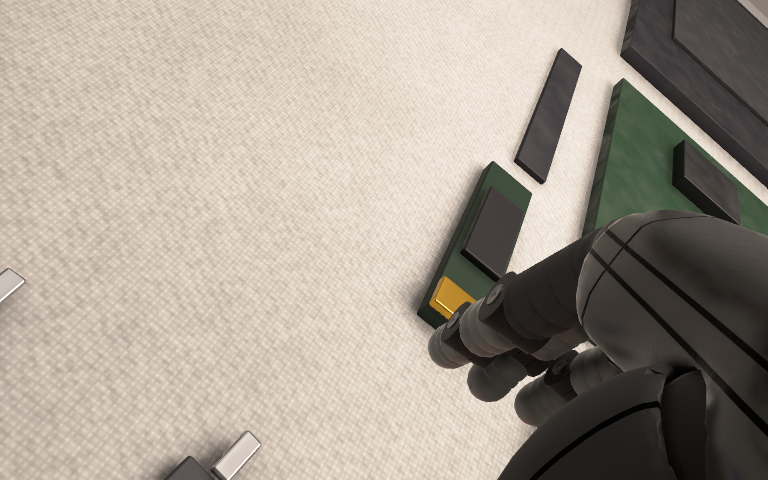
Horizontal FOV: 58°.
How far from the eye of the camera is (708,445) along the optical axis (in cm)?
6.5

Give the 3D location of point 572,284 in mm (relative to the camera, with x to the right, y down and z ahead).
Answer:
(34, 8, 124)

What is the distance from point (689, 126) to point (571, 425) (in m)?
1.131

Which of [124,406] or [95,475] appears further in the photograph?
[124,406]

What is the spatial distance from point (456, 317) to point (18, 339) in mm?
268

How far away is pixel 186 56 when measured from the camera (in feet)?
1.738

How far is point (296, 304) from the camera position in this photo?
45.5 cm

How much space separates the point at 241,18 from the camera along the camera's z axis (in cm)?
59.6

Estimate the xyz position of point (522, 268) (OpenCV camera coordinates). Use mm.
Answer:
(124, 26, 621)

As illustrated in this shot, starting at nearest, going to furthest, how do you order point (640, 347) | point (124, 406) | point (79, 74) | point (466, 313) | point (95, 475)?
point (640, 347), point (466, 313), point (95, 475), point (124, 406), point (79, 74)

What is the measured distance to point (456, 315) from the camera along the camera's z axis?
0.170 meters

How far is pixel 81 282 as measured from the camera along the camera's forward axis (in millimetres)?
380

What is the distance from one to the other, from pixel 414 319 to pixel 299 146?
0.535ft

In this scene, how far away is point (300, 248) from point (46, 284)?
0.169 metres

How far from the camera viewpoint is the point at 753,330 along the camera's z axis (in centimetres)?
6.8

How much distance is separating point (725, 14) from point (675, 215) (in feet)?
5.564

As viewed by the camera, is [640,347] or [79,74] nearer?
[640,347]

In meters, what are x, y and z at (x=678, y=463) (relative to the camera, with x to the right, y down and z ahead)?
(0.030, 0.023, 0.070)

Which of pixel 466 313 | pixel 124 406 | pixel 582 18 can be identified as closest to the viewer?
pixel 466 313

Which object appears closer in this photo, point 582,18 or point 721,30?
point 582,18

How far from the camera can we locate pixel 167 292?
0.406 m

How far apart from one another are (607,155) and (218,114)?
1.599 ft

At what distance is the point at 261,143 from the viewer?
0.522 meters
